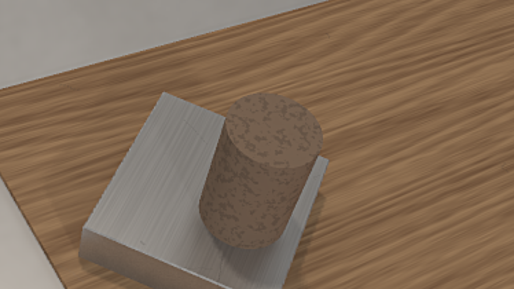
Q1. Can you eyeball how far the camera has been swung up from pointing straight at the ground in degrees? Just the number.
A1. 44

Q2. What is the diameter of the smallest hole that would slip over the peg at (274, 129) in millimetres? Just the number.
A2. 30

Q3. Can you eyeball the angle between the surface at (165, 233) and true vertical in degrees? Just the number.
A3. 90

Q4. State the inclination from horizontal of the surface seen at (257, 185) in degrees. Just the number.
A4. 90

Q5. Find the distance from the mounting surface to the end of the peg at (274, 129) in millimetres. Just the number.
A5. 41

